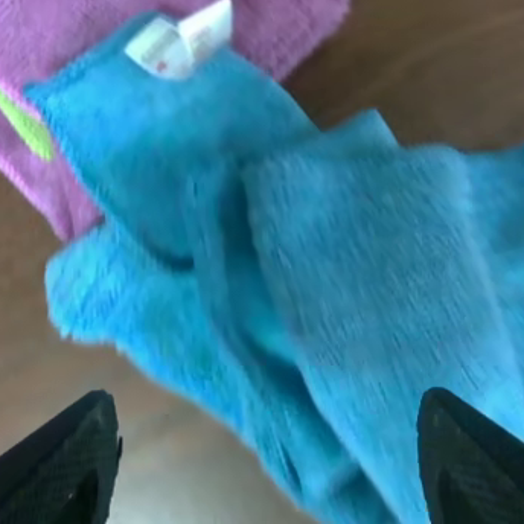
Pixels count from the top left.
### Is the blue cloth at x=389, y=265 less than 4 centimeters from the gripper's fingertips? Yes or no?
No.

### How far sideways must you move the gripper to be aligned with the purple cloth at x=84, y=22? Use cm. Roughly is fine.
6 centimeters to the left.

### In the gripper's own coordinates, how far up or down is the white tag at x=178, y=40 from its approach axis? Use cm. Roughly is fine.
7 centimeters up.

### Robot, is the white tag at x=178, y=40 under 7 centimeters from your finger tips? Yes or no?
No.

